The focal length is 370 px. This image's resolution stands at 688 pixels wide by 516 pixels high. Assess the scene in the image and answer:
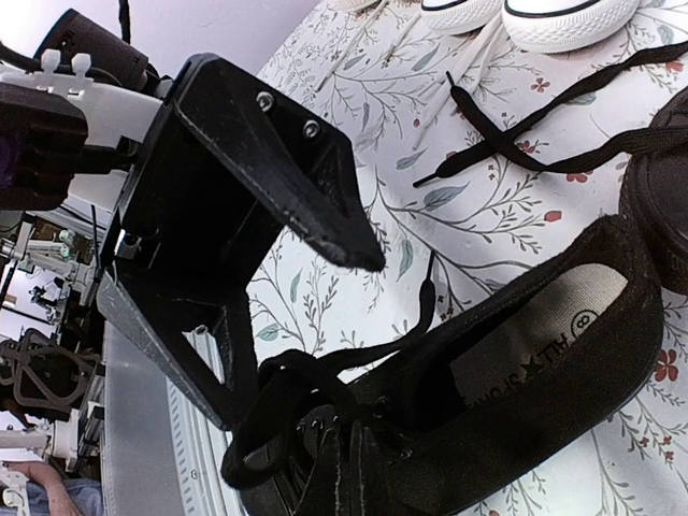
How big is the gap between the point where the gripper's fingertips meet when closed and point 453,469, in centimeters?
4.7

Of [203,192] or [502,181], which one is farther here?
[502,181]

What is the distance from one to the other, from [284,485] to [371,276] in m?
0.137

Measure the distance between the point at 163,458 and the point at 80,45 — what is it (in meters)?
0.430

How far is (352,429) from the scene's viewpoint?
3.49 inches

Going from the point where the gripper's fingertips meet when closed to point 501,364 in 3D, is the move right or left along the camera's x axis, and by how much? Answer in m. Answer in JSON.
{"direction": "right", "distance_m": 0.063}

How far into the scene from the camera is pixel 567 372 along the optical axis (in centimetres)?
9.3

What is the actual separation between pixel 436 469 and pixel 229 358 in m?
0.085

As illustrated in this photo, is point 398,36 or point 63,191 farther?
point 398,36

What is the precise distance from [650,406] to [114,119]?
0.236m

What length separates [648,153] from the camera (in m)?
0.099

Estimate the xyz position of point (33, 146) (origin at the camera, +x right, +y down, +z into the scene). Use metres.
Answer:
(-0.094, -0.033, 0.079)

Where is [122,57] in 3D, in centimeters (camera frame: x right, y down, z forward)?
(-11.3, -10.0, 14.2)

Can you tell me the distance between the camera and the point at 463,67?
236mm

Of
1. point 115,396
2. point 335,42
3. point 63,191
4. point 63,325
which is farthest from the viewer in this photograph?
point 63,325

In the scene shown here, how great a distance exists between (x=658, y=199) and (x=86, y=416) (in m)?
1.025

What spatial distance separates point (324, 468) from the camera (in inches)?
2.83

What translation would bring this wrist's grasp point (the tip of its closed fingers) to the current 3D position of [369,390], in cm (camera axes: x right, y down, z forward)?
(0.7, -0.3, 3.6)

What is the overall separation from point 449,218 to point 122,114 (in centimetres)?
17.6

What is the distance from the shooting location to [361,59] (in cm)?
34.6

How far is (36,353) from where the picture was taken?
1700 mm

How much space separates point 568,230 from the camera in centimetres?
15.5

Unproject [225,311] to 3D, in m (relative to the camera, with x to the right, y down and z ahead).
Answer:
(-0.051, 0.023, 0.147)

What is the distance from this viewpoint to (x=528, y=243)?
0.169 metres

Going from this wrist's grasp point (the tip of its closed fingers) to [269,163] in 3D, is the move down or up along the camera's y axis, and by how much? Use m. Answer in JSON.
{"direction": "up", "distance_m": 0.074}

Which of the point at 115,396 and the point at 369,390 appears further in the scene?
the point at 115,396

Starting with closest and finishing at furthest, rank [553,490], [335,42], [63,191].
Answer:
[63,191] < [553,490] < [335,42]
